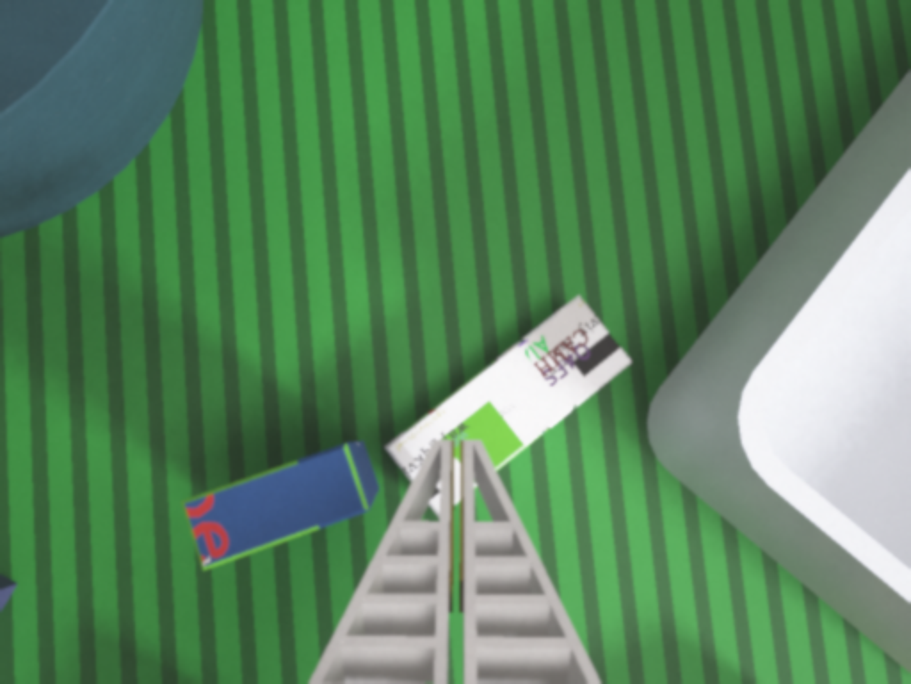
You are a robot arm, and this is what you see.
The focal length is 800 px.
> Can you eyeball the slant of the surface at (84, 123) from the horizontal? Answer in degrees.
80 degrees
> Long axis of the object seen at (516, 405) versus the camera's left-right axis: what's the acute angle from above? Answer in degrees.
38 degrees
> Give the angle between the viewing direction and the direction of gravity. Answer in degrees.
8 degrees
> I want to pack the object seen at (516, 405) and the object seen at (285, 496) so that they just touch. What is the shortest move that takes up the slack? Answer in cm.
0.6 centimeters
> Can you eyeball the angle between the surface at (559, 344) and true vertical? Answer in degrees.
90 degrees
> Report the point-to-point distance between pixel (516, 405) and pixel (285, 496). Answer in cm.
8.4 centimeters
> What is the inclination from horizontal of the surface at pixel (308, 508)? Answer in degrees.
0 degrees
